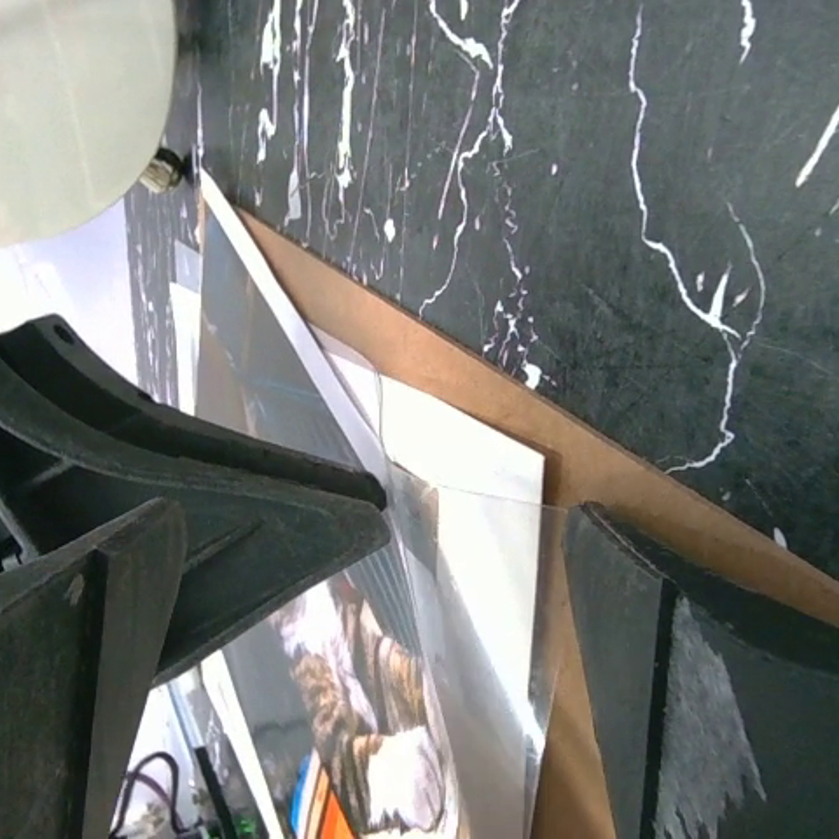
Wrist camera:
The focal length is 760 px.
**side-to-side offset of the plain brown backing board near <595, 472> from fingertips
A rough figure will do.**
right by 4 centimetres

